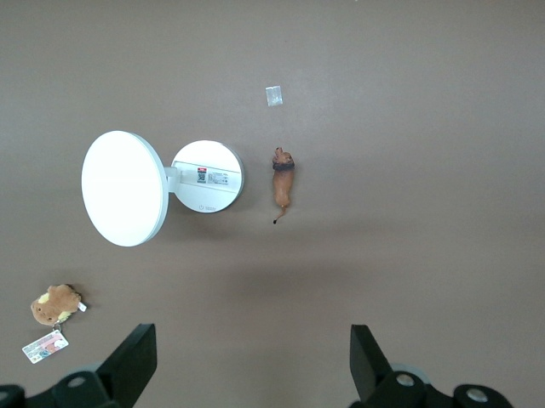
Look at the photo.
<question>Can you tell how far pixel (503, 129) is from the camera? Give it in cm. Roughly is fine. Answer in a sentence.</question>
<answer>Pixel (503, 129) sits 53 centimetres from the camera.</answer>
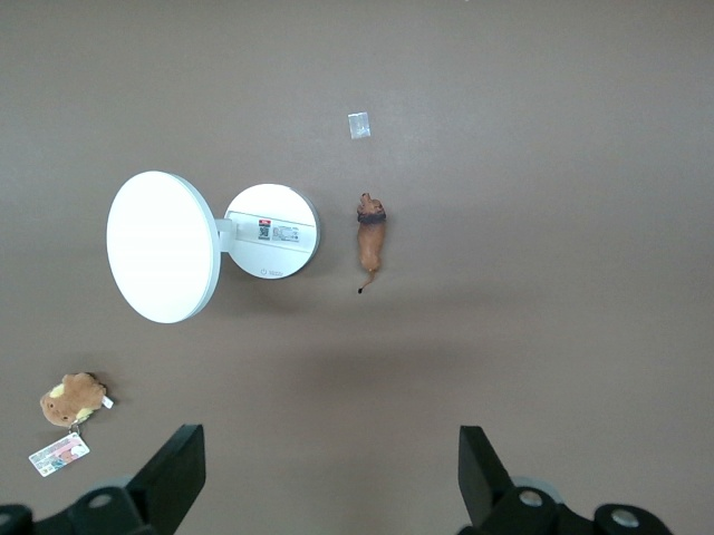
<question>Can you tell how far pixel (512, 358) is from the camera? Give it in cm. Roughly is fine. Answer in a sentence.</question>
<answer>Pixel (512, 358) sits 58 centimetres from the camera.</answer>
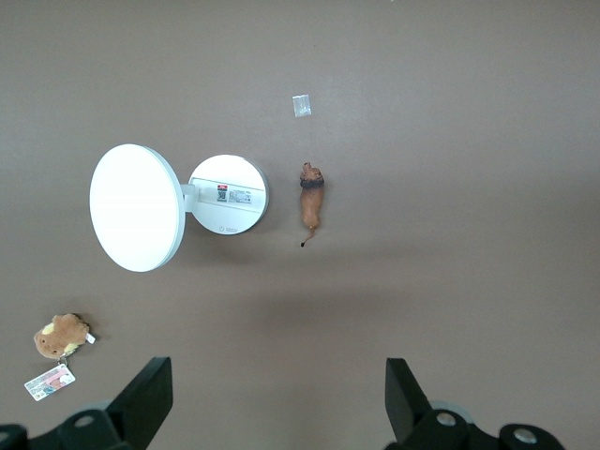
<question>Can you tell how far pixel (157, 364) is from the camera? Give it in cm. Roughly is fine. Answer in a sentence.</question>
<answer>Pixel (157, 364) sits 14 centimetres from the camera.</answer>
